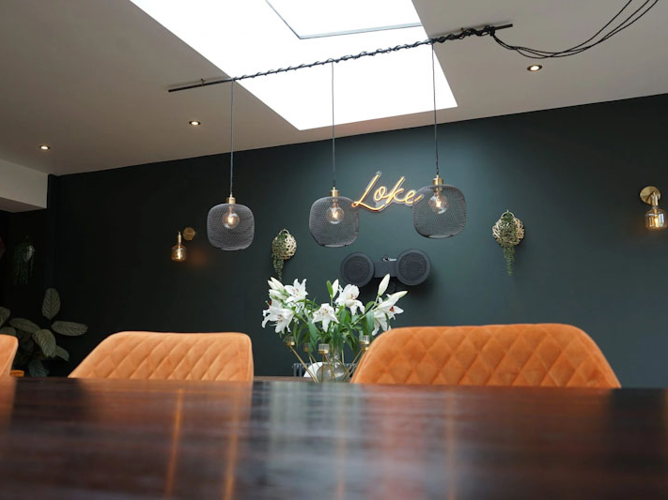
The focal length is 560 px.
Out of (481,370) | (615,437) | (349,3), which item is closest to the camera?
(615,437)

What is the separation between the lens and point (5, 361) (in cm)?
168

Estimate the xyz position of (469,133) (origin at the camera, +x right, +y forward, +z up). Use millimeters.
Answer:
(1074, 4421, 925)

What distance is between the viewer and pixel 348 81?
14.8ft

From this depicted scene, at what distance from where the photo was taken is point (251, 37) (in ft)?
12.5

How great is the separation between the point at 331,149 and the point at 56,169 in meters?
2.96

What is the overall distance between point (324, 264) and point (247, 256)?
0.76 meters

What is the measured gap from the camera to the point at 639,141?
13.1 ft

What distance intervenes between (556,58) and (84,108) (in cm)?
332

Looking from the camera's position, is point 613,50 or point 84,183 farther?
point 84,183

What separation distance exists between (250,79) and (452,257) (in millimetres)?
2006

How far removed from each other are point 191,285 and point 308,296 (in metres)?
1.26

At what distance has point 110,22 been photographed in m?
2.98

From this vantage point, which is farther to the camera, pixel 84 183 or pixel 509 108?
pixel 84 183

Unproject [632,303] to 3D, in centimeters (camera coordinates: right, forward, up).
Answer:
(207, 386, -37)

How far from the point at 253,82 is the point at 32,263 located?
3545mm

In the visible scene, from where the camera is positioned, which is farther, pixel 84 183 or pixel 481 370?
pixel 84 183

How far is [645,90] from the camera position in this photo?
153 inches

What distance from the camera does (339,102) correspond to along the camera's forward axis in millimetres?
4555

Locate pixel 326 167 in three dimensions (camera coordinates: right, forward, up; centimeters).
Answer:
(-7, 486, 72)

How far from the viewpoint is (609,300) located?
391cm

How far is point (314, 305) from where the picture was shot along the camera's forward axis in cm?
197

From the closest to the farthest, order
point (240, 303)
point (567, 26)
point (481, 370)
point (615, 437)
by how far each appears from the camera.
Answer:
1. point (615, 437)
2. point (481, 370)
3. point (567, 26)
4. point (240, 303)
